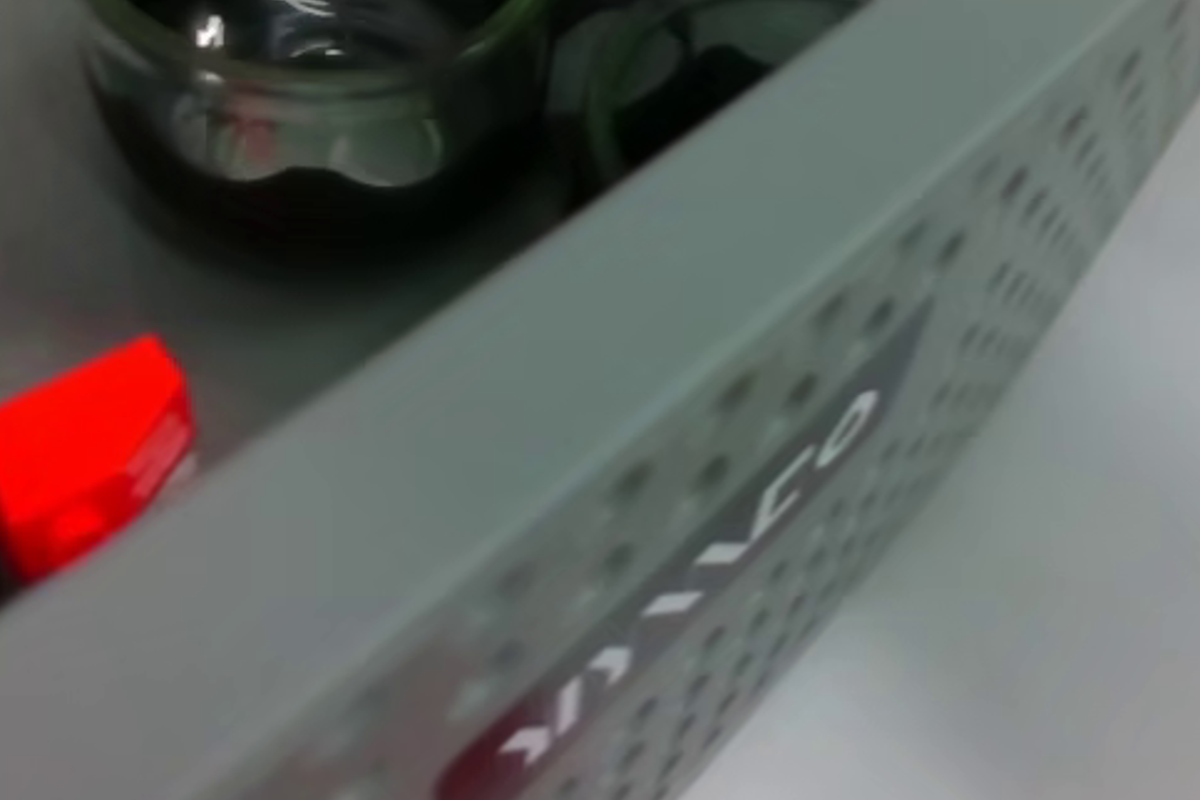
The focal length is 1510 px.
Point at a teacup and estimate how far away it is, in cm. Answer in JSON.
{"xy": [311, 26], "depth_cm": 27.0}
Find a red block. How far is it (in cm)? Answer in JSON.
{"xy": [75, 453], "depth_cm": 21.0}
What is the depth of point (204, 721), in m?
0.053
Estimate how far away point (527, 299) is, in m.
0.065
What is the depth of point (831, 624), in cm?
23.5
